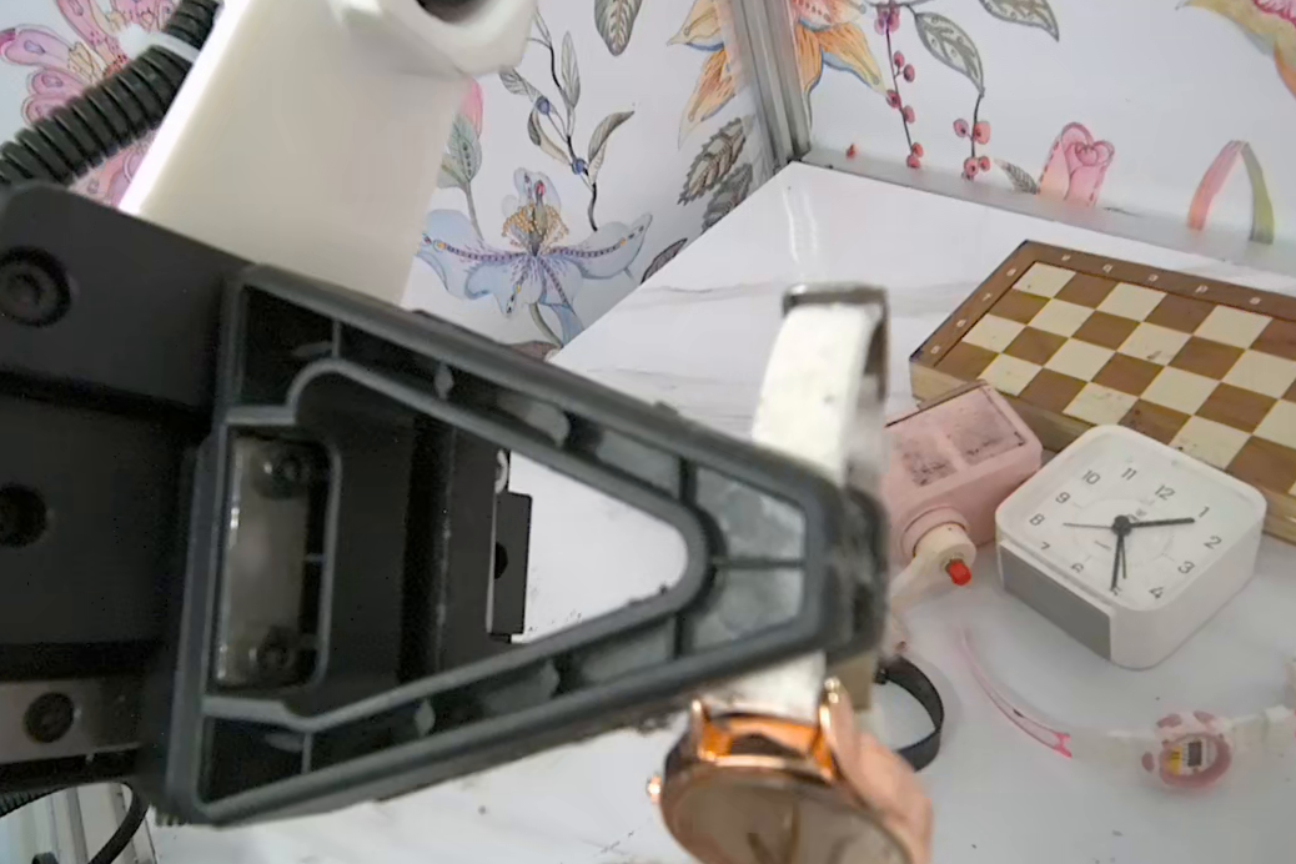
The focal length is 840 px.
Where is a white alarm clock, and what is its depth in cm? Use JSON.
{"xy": [1126, 535], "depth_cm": 38.1}
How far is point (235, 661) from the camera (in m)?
0.096
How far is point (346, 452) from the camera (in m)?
0.098
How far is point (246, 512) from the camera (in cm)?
9.5
